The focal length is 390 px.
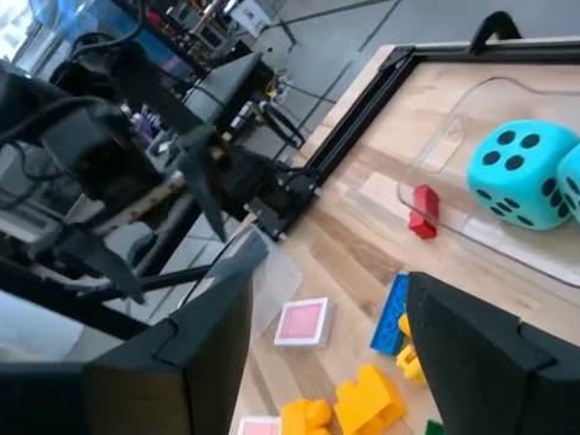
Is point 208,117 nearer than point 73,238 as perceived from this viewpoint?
No

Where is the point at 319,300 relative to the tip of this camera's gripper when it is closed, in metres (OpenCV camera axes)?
(0.031, 0.100, 0.456)

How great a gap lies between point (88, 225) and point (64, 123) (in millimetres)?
83

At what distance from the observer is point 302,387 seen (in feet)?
1.689

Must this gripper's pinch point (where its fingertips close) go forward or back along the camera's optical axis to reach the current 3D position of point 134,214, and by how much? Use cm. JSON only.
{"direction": "forward", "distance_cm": 23.5}

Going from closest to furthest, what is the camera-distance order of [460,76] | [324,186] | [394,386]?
[394,386]
[460,76]
[324,186]

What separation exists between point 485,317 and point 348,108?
80.0cm

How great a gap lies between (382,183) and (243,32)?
17.921ft

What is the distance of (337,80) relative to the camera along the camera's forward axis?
9.876 feet

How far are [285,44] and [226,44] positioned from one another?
123.6 cm

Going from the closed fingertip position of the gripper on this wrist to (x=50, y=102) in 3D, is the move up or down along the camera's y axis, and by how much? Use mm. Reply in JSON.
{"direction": "up", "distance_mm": 115}

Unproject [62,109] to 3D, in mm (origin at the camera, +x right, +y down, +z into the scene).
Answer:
(-193, -92, 332)

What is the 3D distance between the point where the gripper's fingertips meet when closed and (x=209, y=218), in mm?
229

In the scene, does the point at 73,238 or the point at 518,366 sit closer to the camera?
the point at 518,366

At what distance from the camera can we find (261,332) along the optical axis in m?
0.642

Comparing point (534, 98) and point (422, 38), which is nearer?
point (534, 98)

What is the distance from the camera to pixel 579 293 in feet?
1.116

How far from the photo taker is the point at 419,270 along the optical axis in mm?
479

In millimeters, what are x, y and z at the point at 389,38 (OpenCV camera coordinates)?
(717, -1290, 2810)

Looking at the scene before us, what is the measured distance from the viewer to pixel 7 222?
15.495ft

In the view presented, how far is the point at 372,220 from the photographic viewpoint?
1.945 feet

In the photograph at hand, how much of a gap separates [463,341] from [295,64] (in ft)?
13.724

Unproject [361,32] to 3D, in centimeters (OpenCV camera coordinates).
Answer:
(59.0, -152.2, 321.0)

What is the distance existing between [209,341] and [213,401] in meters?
0.013

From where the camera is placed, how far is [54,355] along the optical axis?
3.808 meters

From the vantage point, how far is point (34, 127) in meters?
0.322

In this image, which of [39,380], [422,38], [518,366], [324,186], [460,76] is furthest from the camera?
[422,38]
